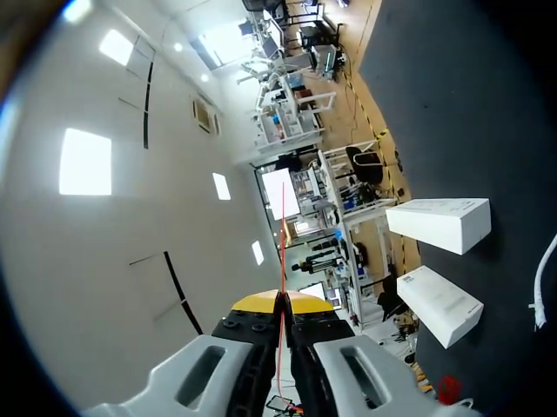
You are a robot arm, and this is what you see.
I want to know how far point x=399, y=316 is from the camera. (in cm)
213.9 cm.

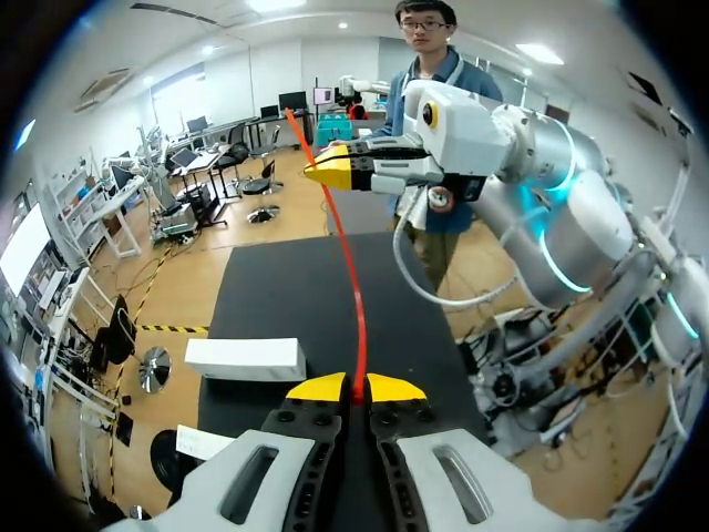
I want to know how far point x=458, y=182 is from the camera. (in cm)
21.6 cm.

